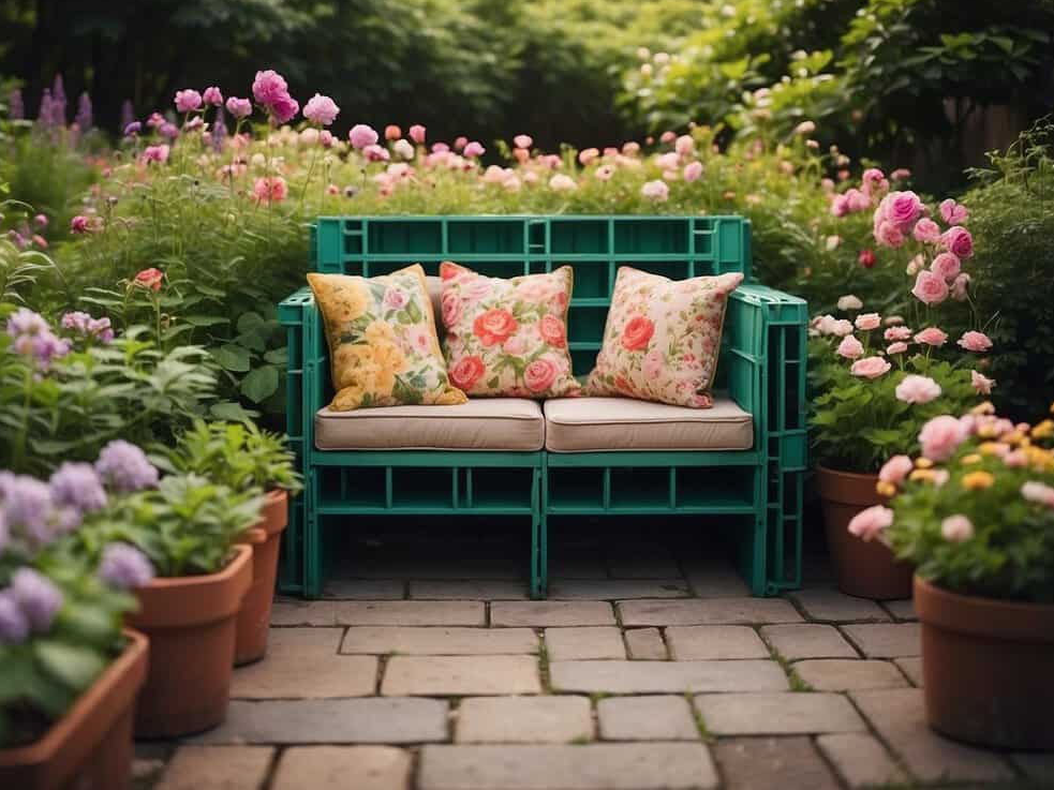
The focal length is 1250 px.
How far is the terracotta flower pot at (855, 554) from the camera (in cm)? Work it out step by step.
Endpoints: (844, 471), (881, 600)
Physical span ≈ 39.9 cm
Span in the image = √((881 − 844)² + (600 − 471)²) = 134 px
Distance from the camera = focal length × physical span ÷ span in the image = 1250 × 39.9 ÷ 134 = 372.2 cm
